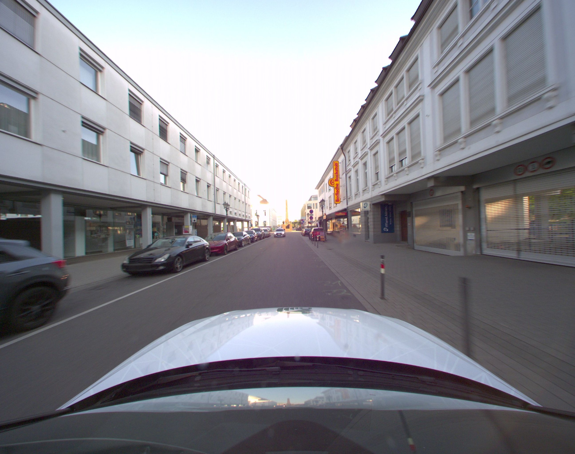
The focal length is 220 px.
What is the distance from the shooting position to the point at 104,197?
12195 mm

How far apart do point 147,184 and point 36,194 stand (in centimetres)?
621

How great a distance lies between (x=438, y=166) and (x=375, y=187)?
24.2 feet

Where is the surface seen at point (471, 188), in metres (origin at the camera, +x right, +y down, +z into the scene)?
(8.58, -1.75, 10.25)

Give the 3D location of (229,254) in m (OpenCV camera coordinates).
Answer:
(-4.00, 1.81, 13.90)

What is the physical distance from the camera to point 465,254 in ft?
35.3

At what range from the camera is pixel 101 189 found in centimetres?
1182

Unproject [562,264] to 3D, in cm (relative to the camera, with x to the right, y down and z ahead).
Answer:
(867, 122, 688)

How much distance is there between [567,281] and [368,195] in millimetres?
14269

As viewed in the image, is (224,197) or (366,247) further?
(224,197)

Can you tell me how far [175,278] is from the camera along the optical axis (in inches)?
280

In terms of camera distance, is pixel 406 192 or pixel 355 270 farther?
pixel 406 192

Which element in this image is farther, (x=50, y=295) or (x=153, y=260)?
(x=153, y=260)

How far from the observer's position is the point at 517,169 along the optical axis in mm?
8084

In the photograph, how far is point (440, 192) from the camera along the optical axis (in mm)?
12482

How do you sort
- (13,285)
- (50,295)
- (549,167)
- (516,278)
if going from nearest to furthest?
(13,285) < (50,295) < (516,278) < (549,167)

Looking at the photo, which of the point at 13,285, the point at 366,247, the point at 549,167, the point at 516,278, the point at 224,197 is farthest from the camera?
the point at 224,197

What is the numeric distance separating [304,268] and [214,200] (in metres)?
24.3

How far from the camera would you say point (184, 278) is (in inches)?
279

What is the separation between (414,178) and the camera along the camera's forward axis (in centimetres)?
1133

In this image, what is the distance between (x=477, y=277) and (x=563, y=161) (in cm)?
486

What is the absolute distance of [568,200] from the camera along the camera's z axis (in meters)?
6.67

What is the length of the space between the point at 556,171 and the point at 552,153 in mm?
574
